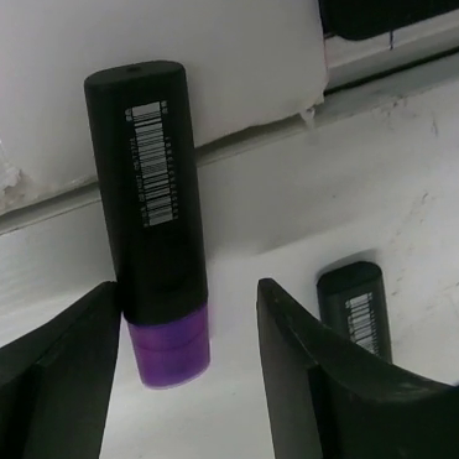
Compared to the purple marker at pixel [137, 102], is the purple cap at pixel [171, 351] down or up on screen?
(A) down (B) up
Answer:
A
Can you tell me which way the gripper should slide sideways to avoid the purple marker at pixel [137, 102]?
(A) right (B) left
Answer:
A
